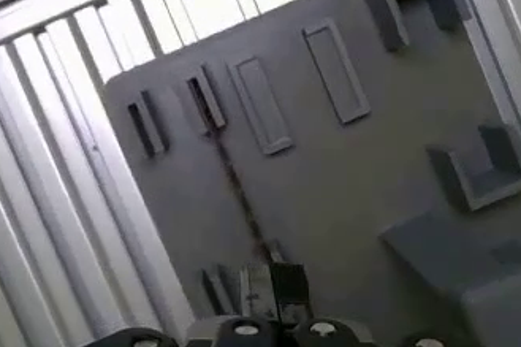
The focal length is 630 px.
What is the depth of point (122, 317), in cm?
36.5
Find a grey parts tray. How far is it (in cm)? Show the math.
Position in the image: (366, 144)
Endpoints: (179, 273), (513, 133)
Size in the image = √((513 − 179)² + (273 − 133)²) = 362 px
Real size ≈ 20.0 cm
Distance = focal length × real size / size in the image = 630 × 20.0 / 362 = 34.8 cm
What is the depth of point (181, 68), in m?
0.356
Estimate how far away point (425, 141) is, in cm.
36.0
